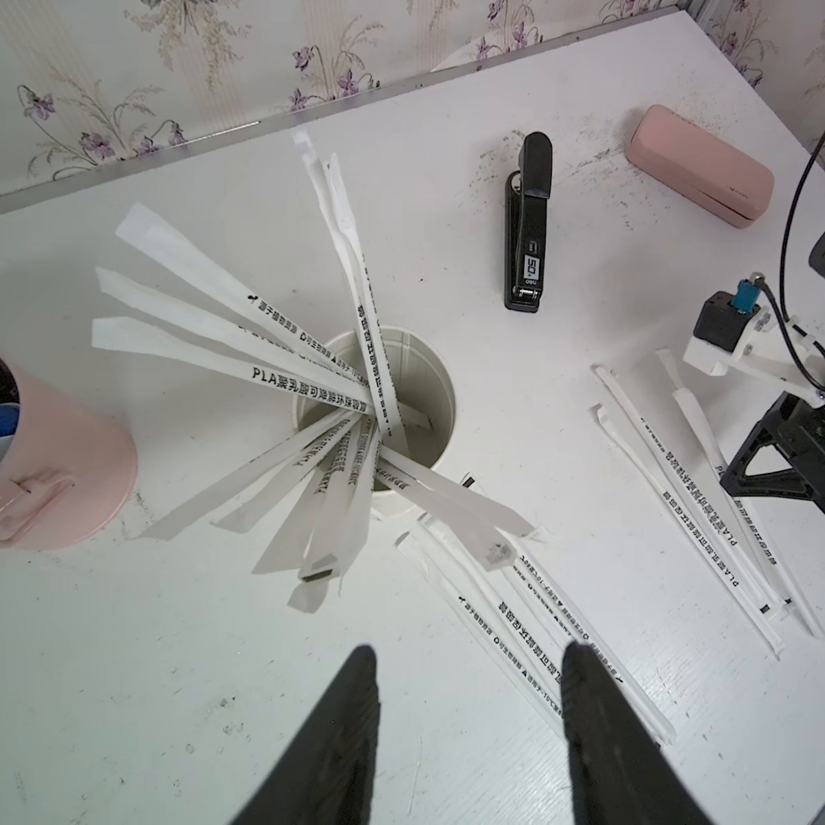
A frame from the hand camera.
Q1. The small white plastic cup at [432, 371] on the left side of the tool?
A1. Yes

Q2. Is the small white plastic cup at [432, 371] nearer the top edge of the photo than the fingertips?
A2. Yes

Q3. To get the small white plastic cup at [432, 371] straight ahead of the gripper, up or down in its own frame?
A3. down

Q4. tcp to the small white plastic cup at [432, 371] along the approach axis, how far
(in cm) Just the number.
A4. 20.9

